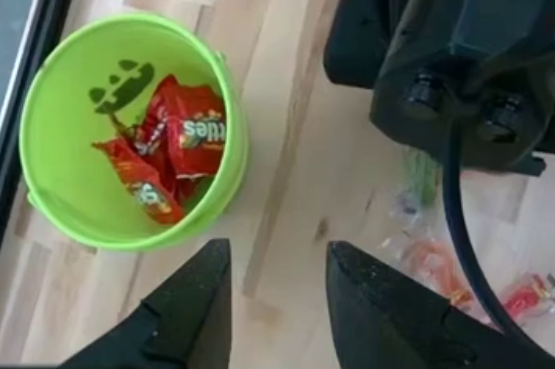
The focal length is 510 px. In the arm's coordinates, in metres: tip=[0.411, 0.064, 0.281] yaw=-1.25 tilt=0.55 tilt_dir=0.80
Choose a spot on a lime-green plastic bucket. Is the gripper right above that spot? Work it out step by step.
Lime-green plastic bucket: at (102, 72)
Where the gripper would land: (352, 248)
Gap right in the picture ≈ -0.170 m
Gap up in the picture ≈ 0.127 m
Picture right, in the arm's axes = (cos(yaw), sin(yaw)) = (cos(-1.25), sin(-1.25)) = (0.315, -0.949)
Picture up, in the arm's axes = (-sin(yaw), cos(yaw)) = (0.949, 0.315)
Move = gap right * picture right + gap up * picture up = -0.170 * (0.315, -0.949) + 0.127 * (0.949, 0.315) = (0.067, 0.201) m
Goal = tip + move = (0.411, 0.064) + (0.067, 0.201) = (0.478, 0.265) m
Distance to move = sqrt(0.067^2 + 0.201^2) = 0.212 m
Lined up (within 0.02 m)? 0.212 >= 0.02, so no
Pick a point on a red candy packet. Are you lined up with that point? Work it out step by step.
Red candy packet: at (141, 179)
Where the gripper would land: (352, 248)
Gap right in the picture ≈ -0.134 m
Gap up in the picture ≈ 0.048 m
Picture right, in the arm's axes = (cos(yaw), sin(yaw)) = (cos(-1.25), sin(-1.25)) = (0.315, -0.949)
Picture up, in the arm's axes = (-sin(yaw), cos(yaw)) = (0.949, 0.315)
Move = gap right * picture right + gap up * picture up = -0.134 * (0.315, -0.949) + 0.048 * (0.949, 0.315) = (0.003, 0.142) m
Goal = tip + move = (0.411, 0.064) + (0.003, 0.142) = (0.414, 0.206) m
Distance to move = sqrt(0.003^2 + 0.142^2) = 0.142 m
Lined up (within 0.02 m)? 0.142 >= 0.02, so no
